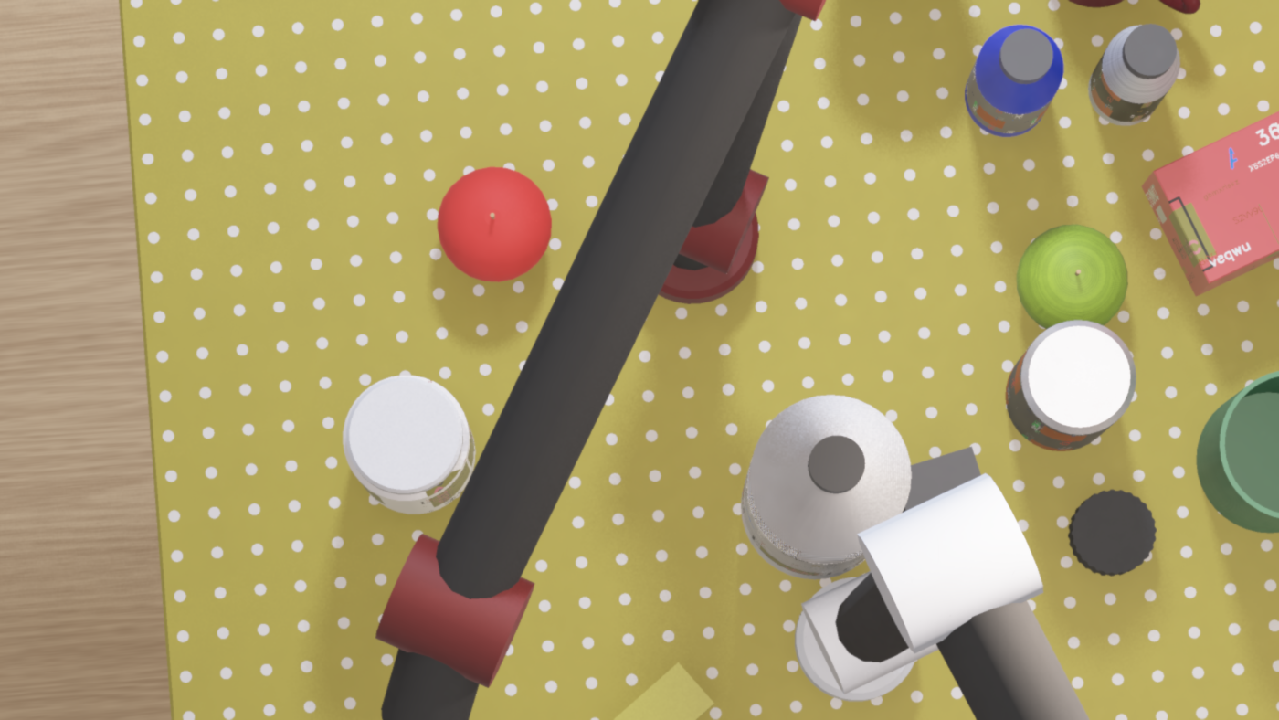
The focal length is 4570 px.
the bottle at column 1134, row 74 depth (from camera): 9 feet.
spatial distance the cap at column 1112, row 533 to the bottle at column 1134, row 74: 1 foot.
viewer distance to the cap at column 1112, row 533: 9 feet.
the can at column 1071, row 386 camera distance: 9 feet.
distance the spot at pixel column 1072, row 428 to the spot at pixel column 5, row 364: 3 feet.
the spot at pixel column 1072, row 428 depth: 9 feet.
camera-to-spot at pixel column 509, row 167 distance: 9 feet.
